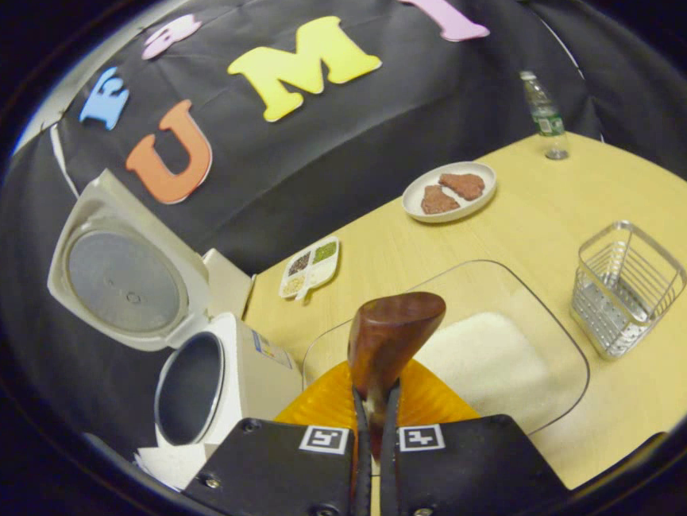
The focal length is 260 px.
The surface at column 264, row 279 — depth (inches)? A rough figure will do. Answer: I'd estimate 27 inches.
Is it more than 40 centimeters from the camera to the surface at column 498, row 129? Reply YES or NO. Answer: YES
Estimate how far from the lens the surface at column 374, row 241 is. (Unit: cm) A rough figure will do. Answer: It's 52 centimeters away.
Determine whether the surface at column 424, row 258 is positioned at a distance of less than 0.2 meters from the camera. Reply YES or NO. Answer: NO
